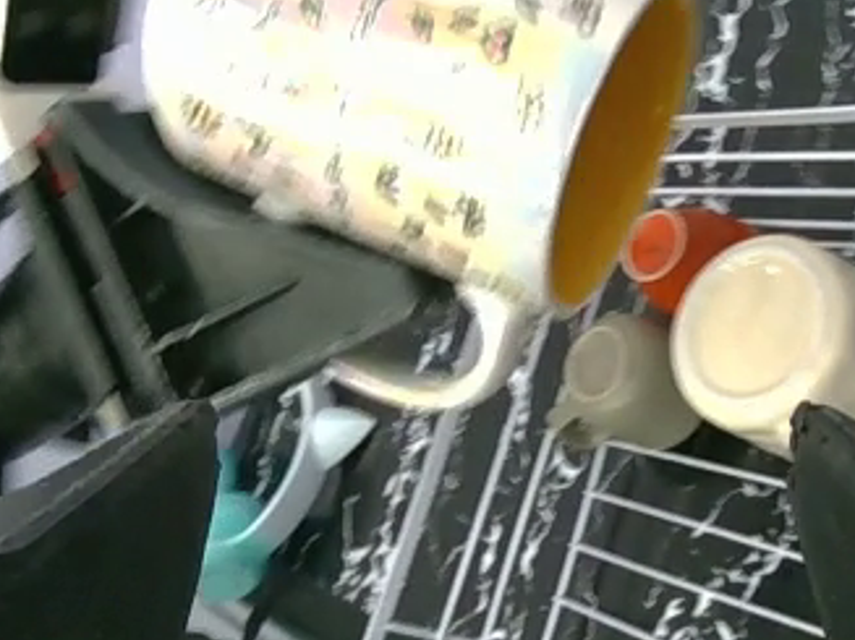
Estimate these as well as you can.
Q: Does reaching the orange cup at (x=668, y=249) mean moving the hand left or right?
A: From what I can see, right.
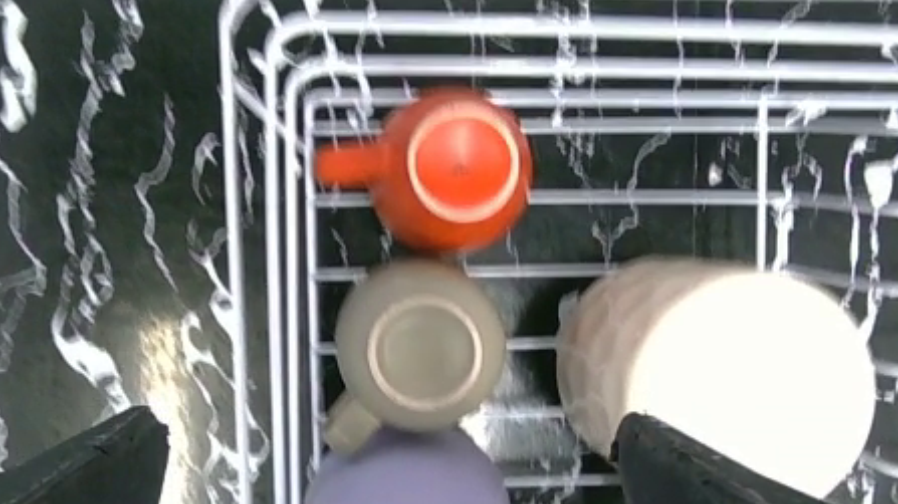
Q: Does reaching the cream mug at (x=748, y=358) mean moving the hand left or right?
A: From what I can see, right.
